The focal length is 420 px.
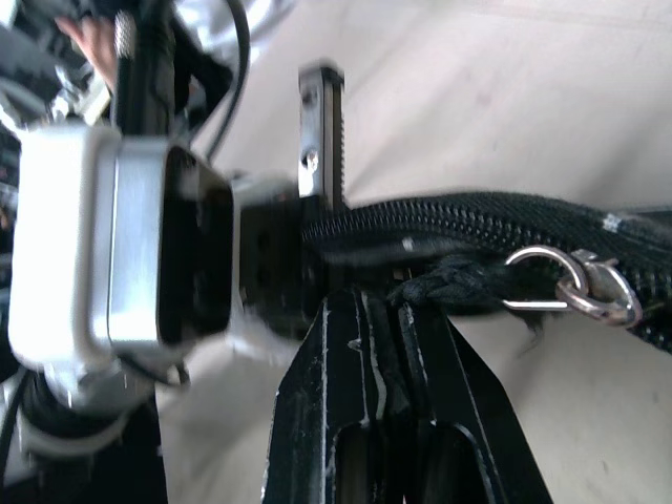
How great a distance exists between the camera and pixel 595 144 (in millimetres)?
183

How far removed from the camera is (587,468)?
139mm

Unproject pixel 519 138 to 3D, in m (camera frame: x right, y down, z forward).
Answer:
(0.097, -0.059, 0.212)

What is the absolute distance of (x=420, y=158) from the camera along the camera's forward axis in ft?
0.829

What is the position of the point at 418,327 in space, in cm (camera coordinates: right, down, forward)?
(1.5, 1.3, 6.9)

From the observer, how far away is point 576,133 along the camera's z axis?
0.191 m

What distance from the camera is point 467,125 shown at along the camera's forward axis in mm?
240

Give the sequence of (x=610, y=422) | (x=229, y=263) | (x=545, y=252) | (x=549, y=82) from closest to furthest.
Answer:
(x=545, y=252)
(x=229, y=263)
(x=610, y=422)
(x=549, y=82)

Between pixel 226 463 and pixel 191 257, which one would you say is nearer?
pixel 191 257

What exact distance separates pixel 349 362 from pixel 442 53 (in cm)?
27.8

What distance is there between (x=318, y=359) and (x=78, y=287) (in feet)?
0.138

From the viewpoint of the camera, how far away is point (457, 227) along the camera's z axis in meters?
0.076

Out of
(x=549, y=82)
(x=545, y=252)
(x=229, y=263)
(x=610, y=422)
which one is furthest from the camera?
(x=549, y=82)

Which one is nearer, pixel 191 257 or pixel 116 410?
pixel 191 257

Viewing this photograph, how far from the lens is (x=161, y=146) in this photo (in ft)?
0.248

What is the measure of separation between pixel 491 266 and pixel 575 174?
0.469 feet

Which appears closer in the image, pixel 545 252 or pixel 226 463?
pixel 545 252

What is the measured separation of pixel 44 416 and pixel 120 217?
19.5cm

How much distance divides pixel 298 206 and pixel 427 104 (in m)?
0.183

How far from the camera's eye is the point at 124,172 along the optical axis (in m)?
0.073

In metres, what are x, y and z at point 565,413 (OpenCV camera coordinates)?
(0.084, 0.058, 0.147)

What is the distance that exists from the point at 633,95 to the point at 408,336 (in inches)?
7.28

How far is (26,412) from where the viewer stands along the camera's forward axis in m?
0.208
